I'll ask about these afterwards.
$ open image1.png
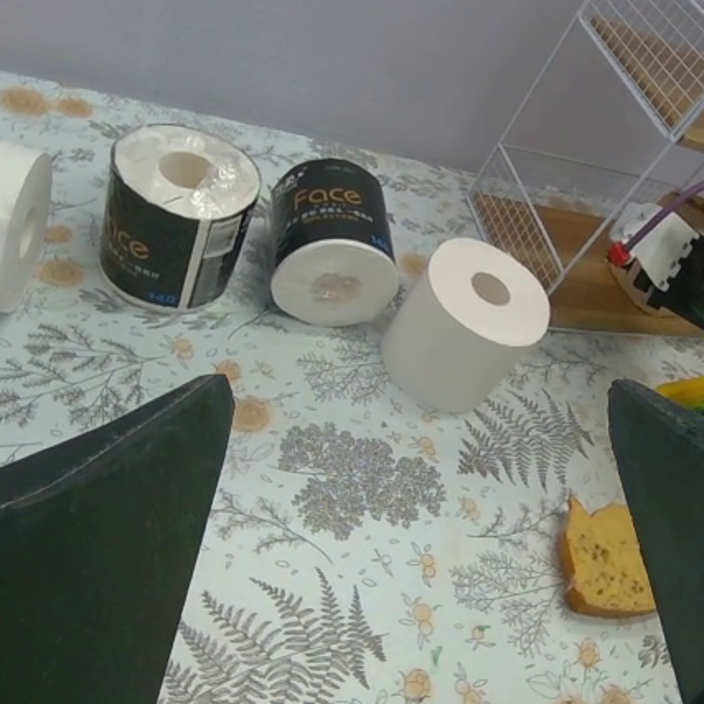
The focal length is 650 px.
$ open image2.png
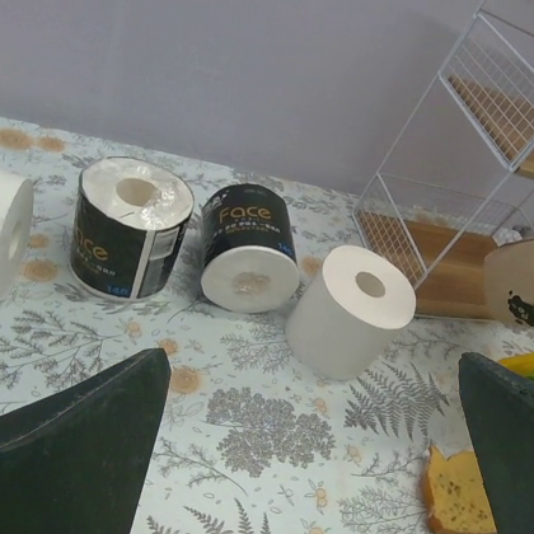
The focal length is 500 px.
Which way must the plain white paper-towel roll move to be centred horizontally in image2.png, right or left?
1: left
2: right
1
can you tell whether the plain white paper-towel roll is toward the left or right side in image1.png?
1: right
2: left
1
